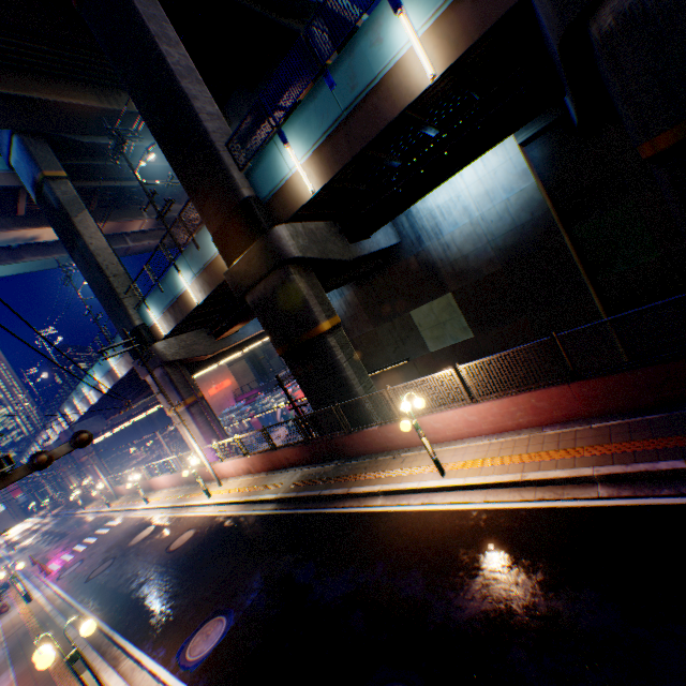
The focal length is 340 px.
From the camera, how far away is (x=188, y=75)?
1352 centimetres

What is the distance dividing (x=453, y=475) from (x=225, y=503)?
1211 centimetres

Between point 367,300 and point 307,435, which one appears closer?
point 307,435

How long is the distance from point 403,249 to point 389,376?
359 inches

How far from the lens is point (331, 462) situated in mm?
13906

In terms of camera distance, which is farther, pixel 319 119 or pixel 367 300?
pixel 367 300

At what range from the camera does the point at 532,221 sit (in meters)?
16.7

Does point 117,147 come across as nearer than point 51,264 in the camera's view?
Yes

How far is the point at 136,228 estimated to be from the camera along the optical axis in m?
35.7

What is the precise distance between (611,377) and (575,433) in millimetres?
1499

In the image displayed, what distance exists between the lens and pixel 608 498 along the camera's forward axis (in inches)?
247

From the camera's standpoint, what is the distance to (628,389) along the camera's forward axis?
7531mm

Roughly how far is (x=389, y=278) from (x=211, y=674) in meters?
19.3

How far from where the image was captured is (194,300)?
1902 centimetres

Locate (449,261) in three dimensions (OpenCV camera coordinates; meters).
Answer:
(6.08, -4.67, 19.55)

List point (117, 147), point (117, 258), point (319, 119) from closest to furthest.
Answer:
1. point (319, 119)
2. point (117, 147)
3. point (117, 258)

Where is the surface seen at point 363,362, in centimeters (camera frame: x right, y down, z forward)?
(156, 148, 2567)

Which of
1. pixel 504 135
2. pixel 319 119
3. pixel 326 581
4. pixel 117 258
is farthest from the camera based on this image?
pixel 117 258

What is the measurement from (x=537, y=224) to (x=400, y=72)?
1070cm

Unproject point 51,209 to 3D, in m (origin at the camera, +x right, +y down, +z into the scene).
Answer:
(-19.13, -8.77, 22.55)

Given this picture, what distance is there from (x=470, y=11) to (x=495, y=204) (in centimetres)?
1009

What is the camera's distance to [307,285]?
14109 mm

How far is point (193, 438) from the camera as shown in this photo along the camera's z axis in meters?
18.8
